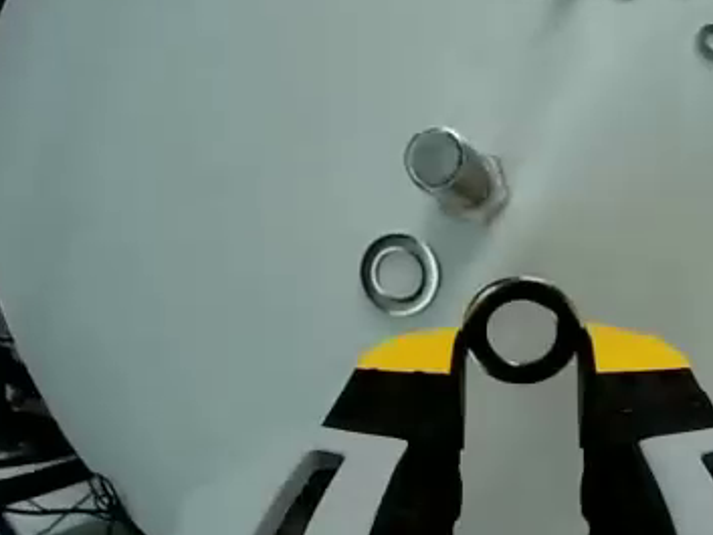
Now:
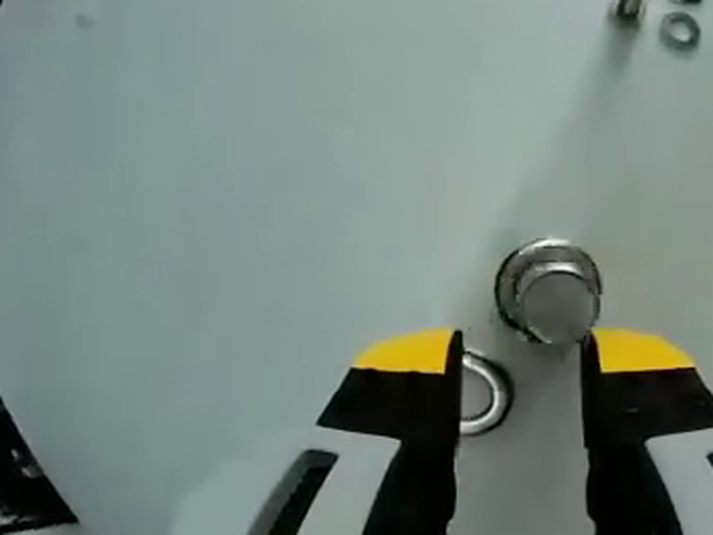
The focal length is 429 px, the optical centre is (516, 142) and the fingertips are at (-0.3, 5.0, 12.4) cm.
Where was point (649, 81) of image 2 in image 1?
[593, 30]
